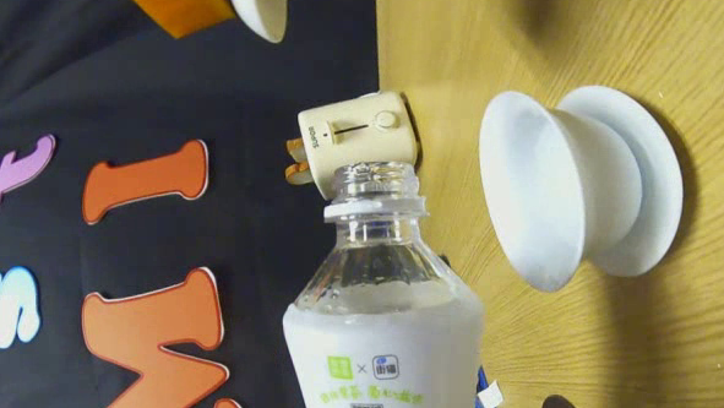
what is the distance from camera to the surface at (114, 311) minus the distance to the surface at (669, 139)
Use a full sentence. Relative to the surface at (669, 139), the surface at (114, 311) is further back by 506 mm.
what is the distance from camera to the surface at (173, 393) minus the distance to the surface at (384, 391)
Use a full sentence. Relative to the surface at (384, 391), the surface at (173, 393) is further back by 457 mm.
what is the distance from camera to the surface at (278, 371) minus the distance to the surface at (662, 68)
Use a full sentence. Relative to the surface at (662, 68), the surface at (278, 371) is further back by 457 mm.
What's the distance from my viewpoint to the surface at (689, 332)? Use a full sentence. The distance from the camera to the surface at (689, 332) is 108 mm.
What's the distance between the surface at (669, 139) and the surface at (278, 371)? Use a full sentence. A straight line from the surface at (669, 139) to the surface at (278, 371) would be 614 mm long.
